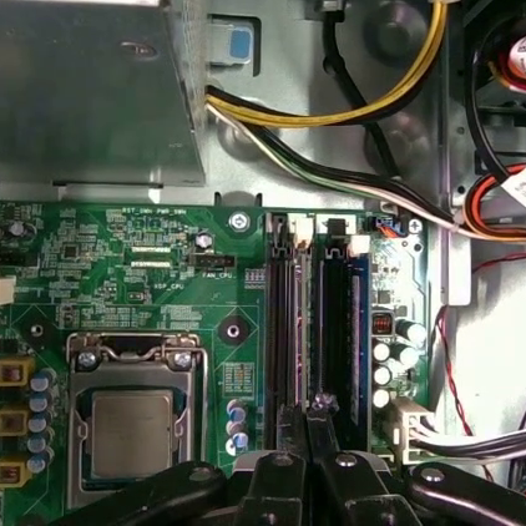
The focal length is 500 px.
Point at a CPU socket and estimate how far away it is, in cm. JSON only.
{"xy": [138, 385], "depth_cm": 18.7}
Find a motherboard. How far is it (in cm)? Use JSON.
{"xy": [74, 348], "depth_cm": 18.8}
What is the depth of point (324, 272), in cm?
19.0
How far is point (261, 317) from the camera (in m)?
0.198
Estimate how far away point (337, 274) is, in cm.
18.9
